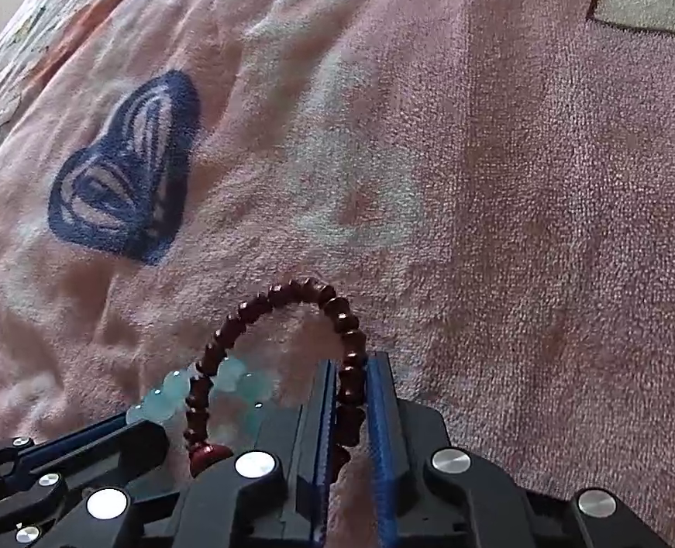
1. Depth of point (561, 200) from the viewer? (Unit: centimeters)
11 cm.
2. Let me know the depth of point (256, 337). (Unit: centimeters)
Looks like 15 cm.
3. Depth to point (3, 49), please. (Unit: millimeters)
Point (3, 49) sits about 598 mm away.
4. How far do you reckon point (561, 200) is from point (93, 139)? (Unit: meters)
About 0.25 m.
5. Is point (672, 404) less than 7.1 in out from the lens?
yes
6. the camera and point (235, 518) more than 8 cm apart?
no
